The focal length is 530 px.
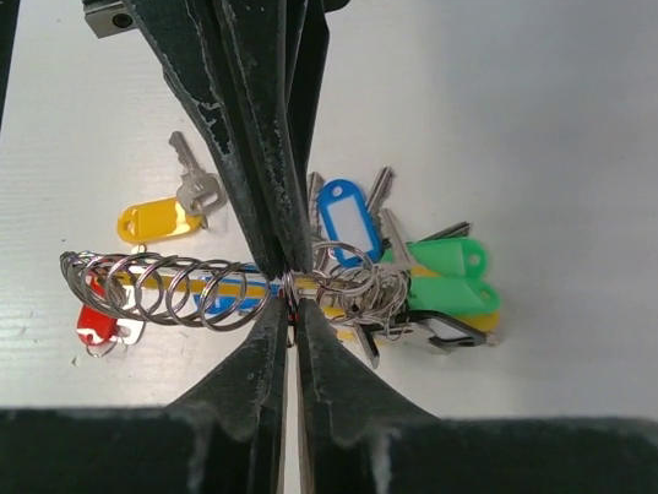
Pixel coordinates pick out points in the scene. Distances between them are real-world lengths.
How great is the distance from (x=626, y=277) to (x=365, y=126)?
14.1 cm

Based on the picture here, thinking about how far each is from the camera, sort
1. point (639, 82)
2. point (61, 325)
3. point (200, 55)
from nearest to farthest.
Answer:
point (200, 55) < point (639, 82) < point (61, 325)

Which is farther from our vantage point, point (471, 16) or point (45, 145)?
point (45, 145)

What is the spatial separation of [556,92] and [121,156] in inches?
9.18

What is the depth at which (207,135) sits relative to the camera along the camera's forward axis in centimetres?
11.6

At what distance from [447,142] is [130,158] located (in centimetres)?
17.4

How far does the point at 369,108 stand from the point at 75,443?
263mm

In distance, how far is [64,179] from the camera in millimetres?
298

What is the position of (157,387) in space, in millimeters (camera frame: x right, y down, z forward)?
(-88, 72, 263)

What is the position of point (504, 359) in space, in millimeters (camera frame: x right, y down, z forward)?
(78, 51, 241)

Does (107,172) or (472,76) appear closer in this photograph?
(472,76)

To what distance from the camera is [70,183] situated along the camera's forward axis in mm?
297

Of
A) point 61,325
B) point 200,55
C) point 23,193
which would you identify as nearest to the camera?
point 200,55

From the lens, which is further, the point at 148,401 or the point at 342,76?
the point at 342,76

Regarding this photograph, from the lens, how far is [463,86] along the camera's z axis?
10.71 inches

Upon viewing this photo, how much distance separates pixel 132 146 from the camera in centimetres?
29.6

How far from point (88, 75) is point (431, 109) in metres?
0.205

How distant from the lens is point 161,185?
28.7 centimetres

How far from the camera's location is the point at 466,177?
262 millimetres

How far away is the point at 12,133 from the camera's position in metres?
0.311

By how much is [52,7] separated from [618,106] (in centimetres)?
33.4

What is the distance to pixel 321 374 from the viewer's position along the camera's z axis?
94 mm

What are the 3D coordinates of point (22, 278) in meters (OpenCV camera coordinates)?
(-0.175, 0.018, 0.289)
